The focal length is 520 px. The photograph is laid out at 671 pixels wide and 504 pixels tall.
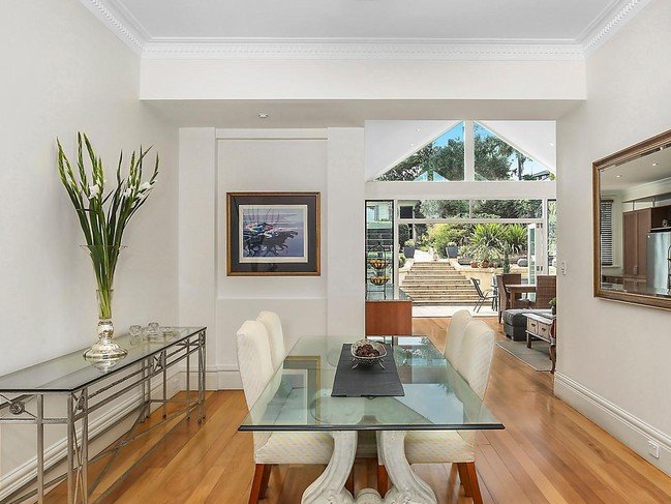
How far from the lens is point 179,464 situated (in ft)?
10.5

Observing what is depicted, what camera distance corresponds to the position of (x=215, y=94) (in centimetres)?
401

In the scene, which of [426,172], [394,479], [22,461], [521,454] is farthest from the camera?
[426,172]

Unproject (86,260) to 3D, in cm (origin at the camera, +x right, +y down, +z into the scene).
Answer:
(-151, 5, 325)

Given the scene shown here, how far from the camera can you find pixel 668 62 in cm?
282

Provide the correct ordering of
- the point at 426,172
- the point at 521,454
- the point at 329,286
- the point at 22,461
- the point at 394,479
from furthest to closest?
the point at 426,172, the point at 329,286, the point at 521,454, the point at 22,461, the point at 394,479

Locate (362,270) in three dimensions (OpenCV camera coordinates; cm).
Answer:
(26, 18, 493)

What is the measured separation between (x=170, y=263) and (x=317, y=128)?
72.9 inches

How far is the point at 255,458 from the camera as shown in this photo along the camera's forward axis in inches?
96.3

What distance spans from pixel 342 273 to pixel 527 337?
3.44 meters

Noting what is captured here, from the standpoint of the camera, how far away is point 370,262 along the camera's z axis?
6016 mm

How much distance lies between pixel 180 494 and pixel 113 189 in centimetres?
202

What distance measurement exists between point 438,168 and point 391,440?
7.69m

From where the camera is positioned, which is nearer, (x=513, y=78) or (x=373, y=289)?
(x=513, y=78)

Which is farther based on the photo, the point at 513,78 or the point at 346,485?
the point at 513,78

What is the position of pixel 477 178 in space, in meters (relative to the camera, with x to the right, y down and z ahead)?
(2.61, -1.35, 9.39)

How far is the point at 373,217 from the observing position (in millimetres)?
9125

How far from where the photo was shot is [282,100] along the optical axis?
13.1ft

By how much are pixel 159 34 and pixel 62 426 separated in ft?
8.99

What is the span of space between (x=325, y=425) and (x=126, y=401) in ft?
7.95

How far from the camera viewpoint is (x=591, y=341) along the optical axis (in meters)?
3.84

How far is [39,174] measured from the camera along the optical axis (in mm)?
2780

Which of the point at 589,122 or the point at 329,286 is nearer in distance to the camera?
the point at 589,122
